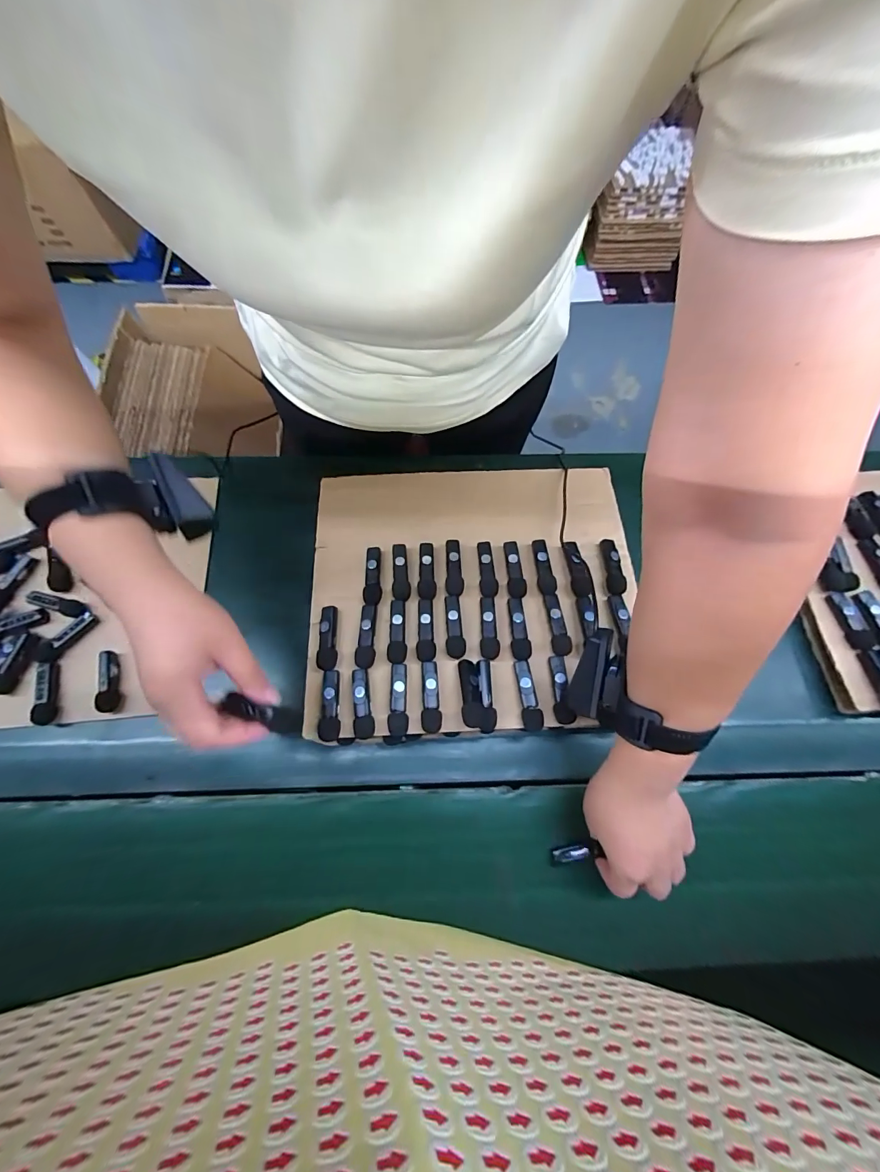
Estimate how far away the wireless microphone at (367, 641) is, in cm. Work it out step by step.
Opposite edges: (372, 605), (363, 669)
True size across the line of sight ≈ 6.5 cm
Size in pixels = sqrt((372 - 363)^2 + (669 - 605)^2) = 65 px
Focal length ≈ 420 px
Depth = focal length * true size / size in pixels = 420 * 6.5 / 65 = 42.0 cm
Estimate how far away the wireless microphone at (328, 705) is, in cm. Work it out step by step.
Opposite edges: (329, 670), (328, 742)
True size across the line of sight ≈ 6.9 cm
Size in pixels = sqrt((329 - 328)^2 + (742 - 670)^2) = 72 px
Depth = focal length * true size / size in pixels = 420 * 6.9 / 72 = 40.2 cm
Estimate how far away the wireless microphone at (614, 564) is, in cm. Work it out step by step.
Opposite edges: (608, 539), (618, 596)
True size across the line of sight ≈ 6.3 cm
Size in pixels = sqrt((618 - 608)^2 + (596 - 539)^2) = 58 px
Depth = focal length * true size / size in pixels = 420 * 6.3 / 58 = 45.6 cm
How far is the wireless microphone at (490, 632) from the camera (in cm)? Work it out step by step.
Opposite edges: (489, 597), (490, 660)
True size across the line of sight ≈ 6.4 cm
Size in pixels = sqrt((490 - 489)^2 + (660 - 597)^2) = 63 px
Depth = focal length * true size / size in pixels = 420 * 6.4 / 63 = 42.7 cm
